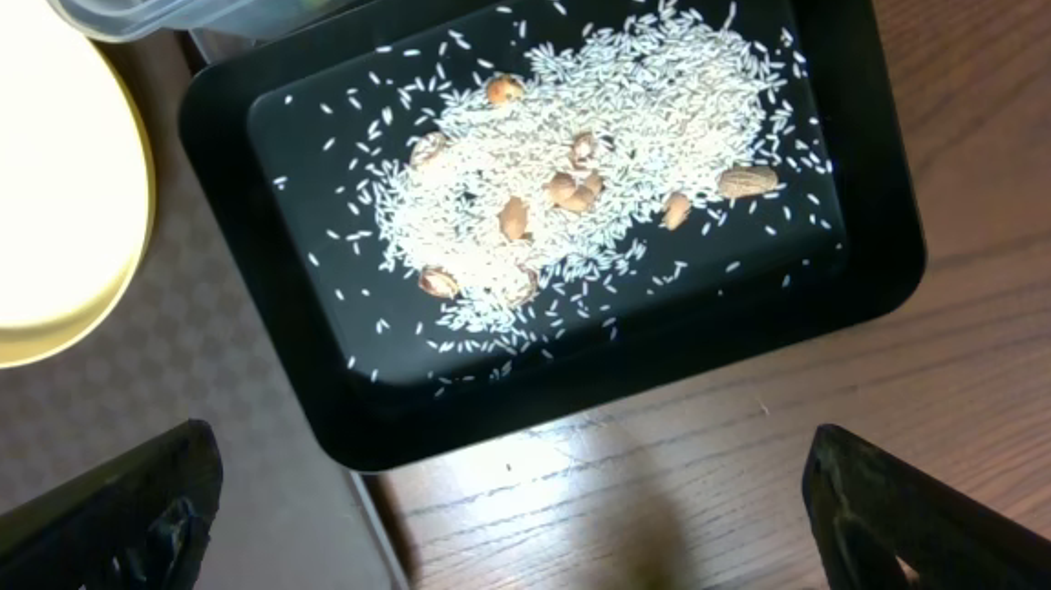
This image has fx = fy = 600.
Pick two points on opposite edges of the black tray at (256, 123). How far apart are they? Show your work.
True size ≈ 27.6 cm
Opposite edges: (242, 269), (884, 67)
Size in the image = √((884 − 242)² + (269 − 67)²) = 673 px
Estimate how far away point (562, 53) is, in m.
0.27
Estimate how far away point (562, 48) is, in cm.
26.4
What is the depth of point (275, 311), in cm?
26.5
